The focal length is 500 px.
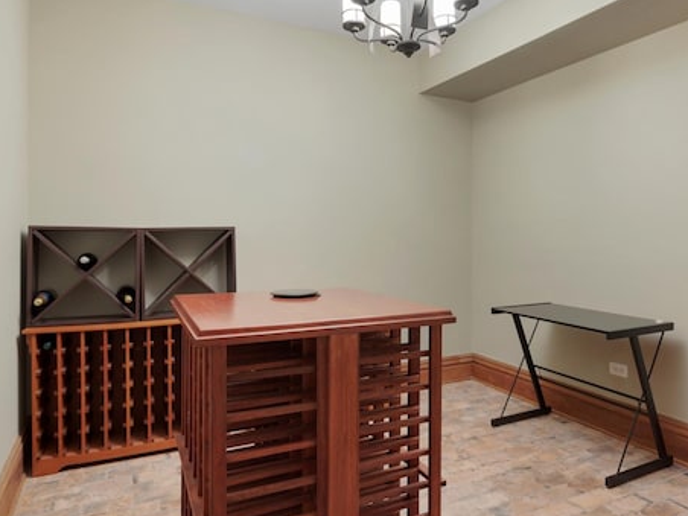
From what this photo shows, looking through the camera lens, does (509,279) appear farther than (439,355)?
Yes

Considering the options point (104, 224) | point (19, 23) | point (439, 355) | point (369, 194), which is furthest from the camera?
point (369, 194)

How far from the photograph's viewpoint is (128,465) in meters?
2.95

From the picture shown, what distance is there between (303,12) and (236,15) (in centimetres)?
49

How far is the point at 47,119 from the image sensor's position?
10.3 feet

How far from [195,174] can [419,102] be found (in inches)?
80.2

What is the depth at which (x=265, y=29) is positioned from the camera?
3716 mm

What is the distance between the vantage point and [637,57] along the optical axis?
3.08 meters

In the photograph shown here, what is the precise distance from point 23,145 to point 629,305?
3.83m

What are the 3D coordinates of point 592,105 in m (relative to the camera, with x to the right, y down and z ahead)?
(1.73, -1.06, 3.39)

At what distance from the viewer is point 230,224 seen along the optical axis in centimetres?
363

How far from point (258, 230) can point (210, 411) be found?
257cm

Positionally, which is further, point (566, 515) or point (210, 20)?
point (210, 20)

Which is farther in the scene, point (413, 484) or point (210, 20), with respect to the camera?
point (210, 20)

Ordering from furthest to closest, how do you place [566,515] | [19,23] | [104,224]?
[104,224]
[19,23]
[566,515]

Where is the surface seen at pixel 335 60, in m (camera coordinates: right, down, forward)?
(-0.06, -1.59, 3.99)

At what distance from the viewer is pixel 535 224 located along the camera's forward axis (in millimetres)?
3887

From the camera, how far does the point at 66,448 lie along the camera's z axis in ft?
9.75

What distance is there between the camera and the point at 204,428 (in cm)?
135

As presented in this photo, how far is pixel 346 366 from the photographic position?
54.0 inches

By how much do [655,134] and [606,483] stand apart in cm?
205

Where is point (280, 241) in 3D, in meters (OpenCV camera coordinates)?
(-0.48, -0.13, 3.82)

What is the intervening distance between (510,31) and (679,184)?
1.46 meters
